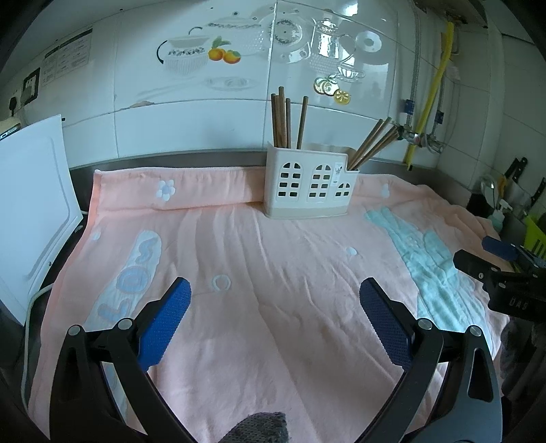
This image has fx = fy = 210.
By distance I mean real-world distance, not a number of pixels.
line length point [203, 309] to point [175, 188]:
27.0cm
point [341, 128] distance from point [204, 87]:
32.4cm
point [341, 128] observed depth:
45.7cm
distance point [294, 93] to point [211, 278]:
39.2cm
